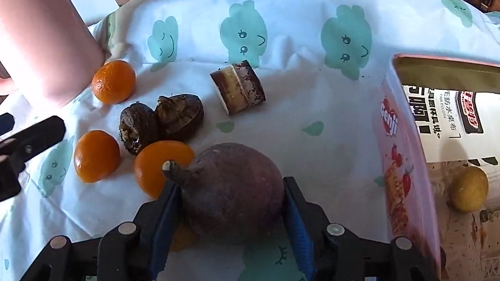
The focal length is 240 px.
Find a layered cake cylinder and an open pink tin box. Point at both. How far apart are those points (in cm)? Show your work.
Layered cake cylinder: at (238, 87), depth: about 16.0 cm
Open pink tin box: at (403, 164), depth: about 9.1 cm
Gap in the image plane: about 8.7 cm
Depth gap = 16.0 - 9.1 = 6.9 cm
Straight-line distance = sqrt(gap in the image plane^2 + depth gap^2) = sqrt(8.7^2 + 6.9^2) = 11.1 cm
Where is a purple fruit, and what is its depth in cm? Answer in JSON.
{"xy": [235, 195], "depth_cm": 9.3}
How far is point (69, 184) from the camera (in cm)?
16.6
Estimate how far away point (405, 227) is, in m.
0.078
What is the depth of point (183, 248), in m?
0.118
